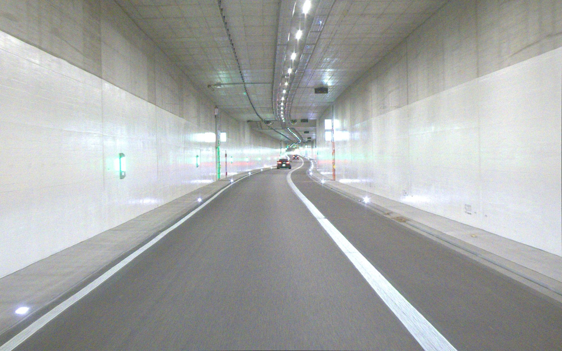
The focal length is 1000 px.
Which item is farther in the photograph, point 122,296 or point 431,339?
point 122,296

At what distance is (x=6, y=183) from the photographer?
1214 cm

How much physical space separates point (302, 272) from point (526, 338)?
16.4 feet

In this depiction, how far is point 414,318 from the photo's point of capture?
936 cm

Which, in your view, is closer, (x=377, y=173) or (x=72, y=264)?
(x=72, y=264)

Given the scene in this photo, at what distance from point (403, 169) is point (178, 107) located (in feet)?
25.7

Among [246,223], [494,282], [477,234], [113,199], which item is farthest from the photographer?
[246,223]

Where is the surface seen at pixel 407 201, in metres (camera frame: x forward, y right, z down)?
(31.62, 4.06, 0.92)

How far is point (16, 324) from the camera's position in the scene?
8713mm

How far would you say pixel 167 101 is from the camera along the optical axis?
101ft

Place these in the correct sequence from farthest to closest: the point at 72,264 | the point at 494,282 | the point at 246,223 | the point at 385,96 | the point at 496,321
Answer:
the point at 385,96, the point at 246,223, the point at 72,264, the point at 494,282, the point at 496,321

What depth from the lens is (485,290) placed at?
11261 mm

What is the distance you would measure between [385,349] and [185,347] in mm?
1576

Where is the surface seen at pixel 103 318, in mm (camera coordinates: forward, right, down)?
(9273, -1623, 1346)

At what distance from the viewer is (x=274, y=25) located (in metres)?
27.0

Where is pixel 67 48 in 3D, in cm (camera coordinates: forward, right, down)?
(1579, -333, -193)

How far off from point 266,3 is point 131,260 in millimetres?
10193

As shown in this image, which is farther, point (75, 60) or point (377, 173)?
point (377, 173)

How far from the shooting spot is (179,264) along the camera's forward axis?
46.2 feet

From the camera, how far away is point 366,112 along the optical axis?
45827 millimetres

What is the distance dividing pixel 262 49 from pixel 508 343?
25569 millimetres

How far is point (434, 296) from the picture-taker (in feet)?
35.6

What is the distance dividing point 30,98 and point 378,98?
28.5 m
